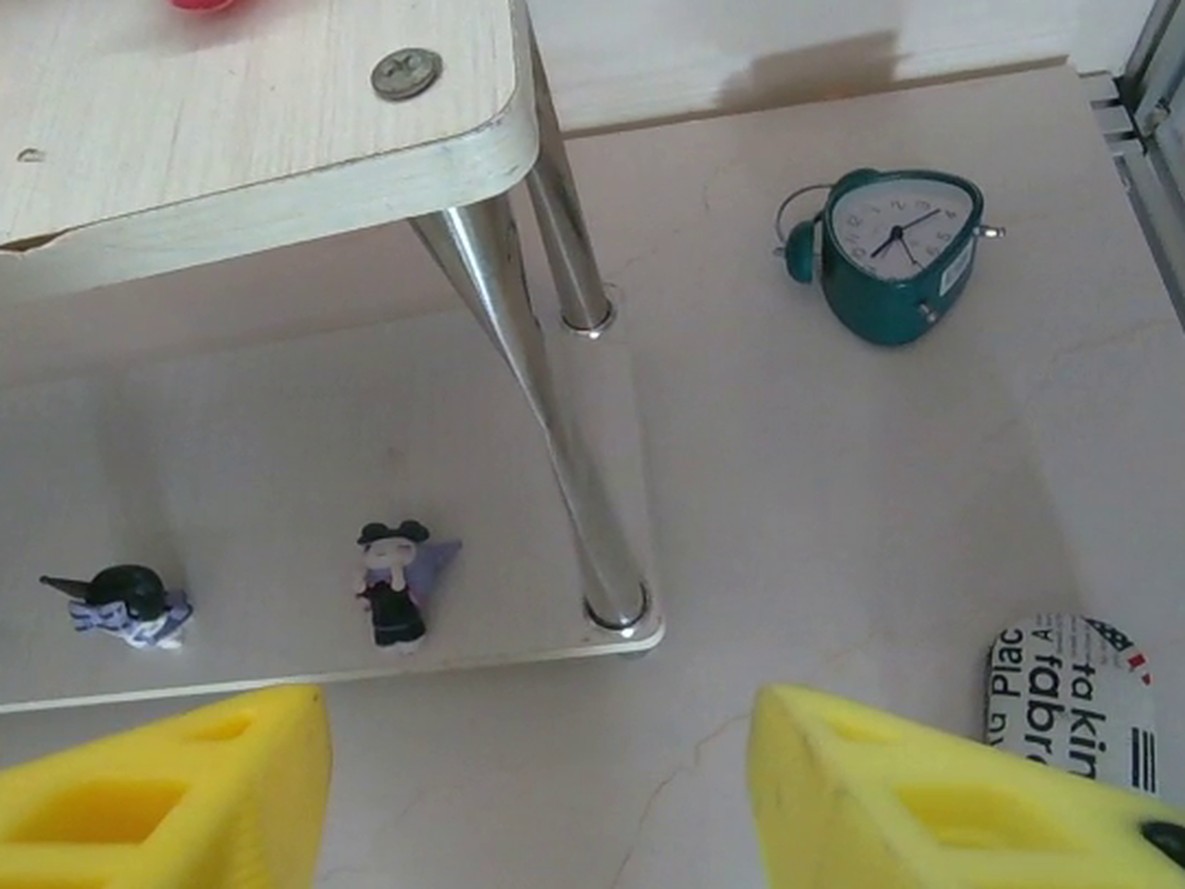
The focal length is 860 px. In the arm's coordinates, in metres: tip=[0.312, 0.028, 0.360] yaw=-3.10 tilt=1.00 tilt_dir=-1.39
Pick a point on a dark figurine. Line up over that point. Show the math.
Dark figurine: pixel (397, 579)
Where the gripper would land: (694, 865)
Offset right in the picture ≈ -0.115 m
Offset up in the picture ≈ 0.109 m
Picture right, in the arm's axes = (cos(yaw), sin(yaw)) = (cos(-3.10), sin(-3.10)) = (-0.999, -0.042)
Picture up, in the arm's axes = (-sin(yaw), cos(yaw)) = (0.042, -0.999)
Move = offset right · picture right + offset up · picture up = -0.115 · (-0.999, -0.042) + 0.109 · (0.042, -0.999) = (0.119, -0.104) m
New position = tip + move = (0.312, 0.028) + (0.119, -0.104) = (0.431, -0.076) m
Distance to move = √(0.119² + (-0.104)²) = 0.158 m
Lined up before the move (within 0.02 m)? 0.158 ≥ 0.02, so no
